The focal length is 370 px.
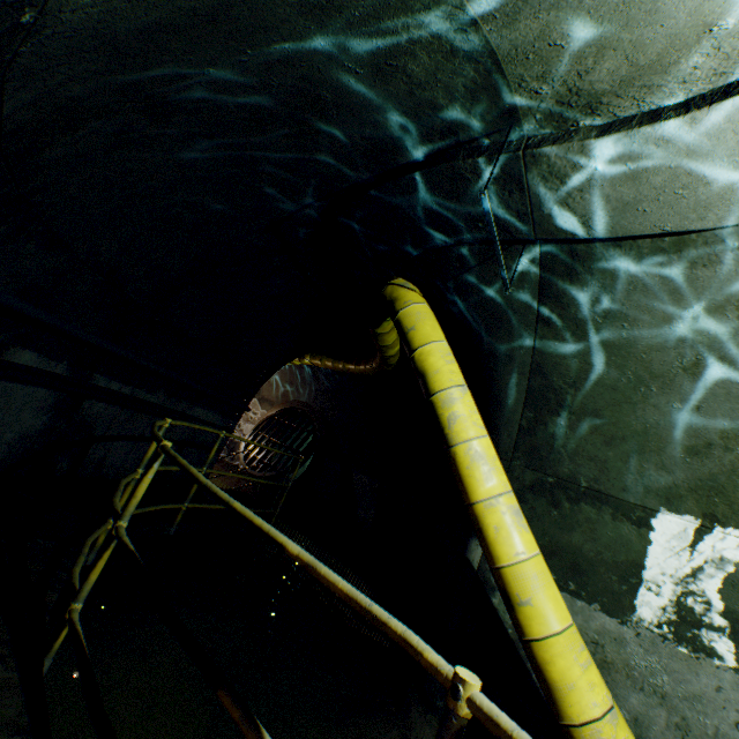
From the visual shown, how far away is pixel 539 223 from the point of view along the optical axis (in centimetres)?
279

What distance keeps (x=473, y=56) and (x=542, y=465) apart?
11.5 feet

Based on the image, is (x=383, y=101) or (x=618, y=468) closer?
(x=383, y=101)

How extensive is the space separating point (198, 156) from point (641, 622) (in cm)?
523

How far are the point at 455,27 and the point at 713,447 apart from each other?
3.49 meters

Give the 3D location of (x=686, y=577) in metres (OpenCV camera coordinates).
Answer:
(2.56, 1.68, 2.98)

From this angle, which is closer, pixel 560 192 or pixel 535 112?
pixel 535 112

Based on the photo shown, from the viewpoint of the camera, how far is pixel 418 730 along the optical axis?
347 centimetres

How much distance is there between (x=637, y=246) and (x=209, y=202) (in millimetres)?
3800

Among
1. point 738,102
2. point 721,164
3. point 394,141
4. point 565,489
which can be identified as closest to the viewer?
point 738,102

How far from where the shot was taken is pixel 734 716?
2562mm

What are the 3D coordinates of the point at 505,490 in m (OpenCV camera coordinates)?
(1.11, 0.98, 3.01)

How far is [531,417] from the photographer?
3920 mm

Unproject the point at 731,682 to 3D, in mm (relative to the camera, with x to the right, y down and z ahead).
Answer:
(2579, 2234, 2633)

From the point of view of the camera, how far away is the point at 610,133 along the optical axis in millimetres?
2041

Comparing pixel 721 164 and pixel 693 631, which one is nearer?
pixel 721 164

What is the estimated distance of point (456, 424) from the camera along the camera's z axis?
3.21 m

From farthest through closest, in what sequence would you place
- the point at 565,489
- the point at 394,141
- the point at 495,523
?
the point at 565,489, the point at 495,523, the point at 394,141

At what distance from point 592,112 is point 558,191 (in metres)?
0.49

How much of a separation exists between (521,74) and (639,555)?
147 inches

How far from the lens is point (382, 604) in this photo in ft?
24.1

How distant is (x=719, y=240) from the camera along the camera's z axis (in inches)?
94.9

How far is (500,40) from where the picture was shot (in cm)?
171
